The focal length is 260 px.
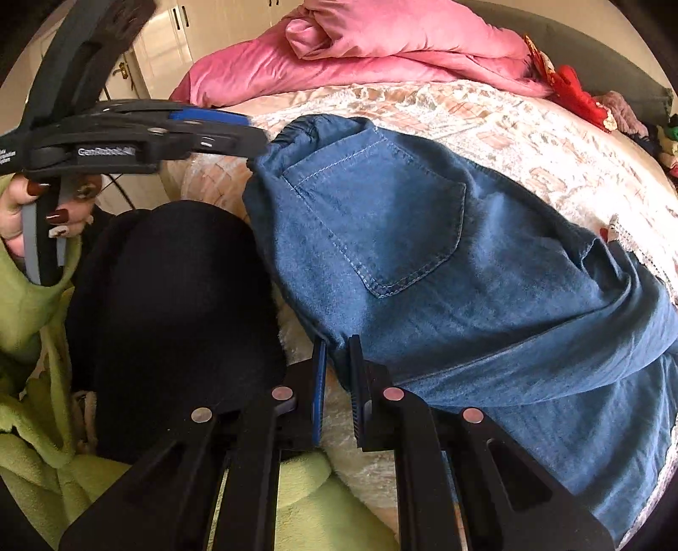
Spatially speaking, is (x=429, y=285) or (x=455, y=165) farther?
(x=455, y=165)

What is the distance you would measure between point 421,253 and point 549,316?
89mm

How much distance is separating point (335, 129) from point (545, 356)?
0.215 meters

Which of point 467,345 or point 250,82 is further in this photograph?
point 250,82

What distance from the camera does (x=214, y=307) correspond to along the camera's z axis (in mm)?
160

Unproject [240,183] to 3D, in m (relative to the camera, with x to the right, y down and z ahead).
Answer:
(-0.109, -0.107, 0.266)

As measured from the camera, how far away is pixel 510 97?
36.7 cm

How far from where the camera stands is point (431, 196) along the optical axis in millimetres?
165

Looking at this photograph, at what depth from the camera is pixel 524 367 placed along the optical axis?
0.347ft

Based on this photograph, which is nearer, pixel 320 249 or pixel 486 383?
pixel 486 383

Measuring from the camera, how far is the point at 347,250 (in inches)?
6.03

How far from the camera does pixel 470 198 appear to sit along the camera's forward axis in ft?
0.493

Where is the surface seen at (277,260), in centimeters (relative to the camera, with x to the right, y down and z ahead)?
(-3.0, -0.9, 12.9)

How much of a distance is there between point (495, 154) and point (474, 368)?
249mm

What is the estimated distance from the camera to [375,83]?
0.508 m

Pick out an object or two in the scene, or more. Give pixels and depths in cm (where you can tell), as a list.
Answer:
- black-clad knee (170, 305)
- patterned bedspread (530, 140): 25.7 cm

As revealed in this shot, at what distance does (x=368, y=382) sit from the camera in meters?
0.084

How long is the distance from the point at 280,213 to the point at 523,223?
0.162 m
